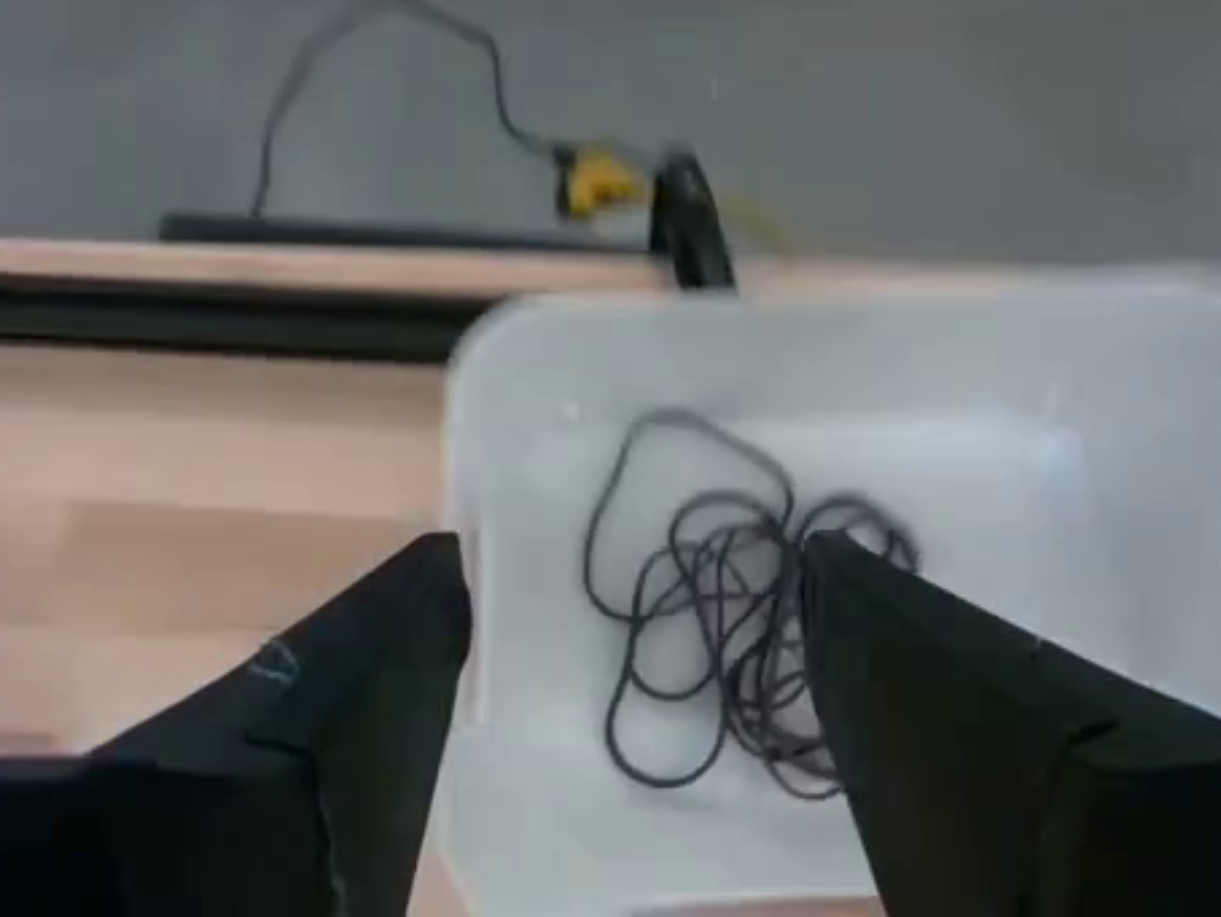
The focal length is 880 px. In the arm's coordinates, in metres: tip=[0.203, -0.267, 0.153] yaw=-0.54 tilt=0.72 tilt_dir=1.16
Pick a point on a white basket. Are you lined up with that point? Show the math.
White basket: at (1047, 418)
Where the gripper would land if lowered vertically: (657, 682)
Error right in the image ~ 0.121 m
Error up in the image ~ 0.077 m
Image right, in the arm's axes = (cos(yaw), sin(yaw)) = (cos(-0.54), sin(-0.54)) = (0.858, -0.514)
Image up, in the arm's axes = (-sin(yaw), cos(yaw)) = (0.514, 0.858)
Move = error right * image right + error up * image up = 0.121 * (0.858, -0.514) + 0.077 * (0.514, 0.858) = (0.143, 0.004) m
Goal = tip + move = (0.203, -0.267) + (0.143, 0.004) = (0.346, -0.263) m
Distance to move = sqrt(0.143**2 + 0.004**2) = 0.143 m
Lined up (within 0.02 m)? 0.143 >= 0.02, so no
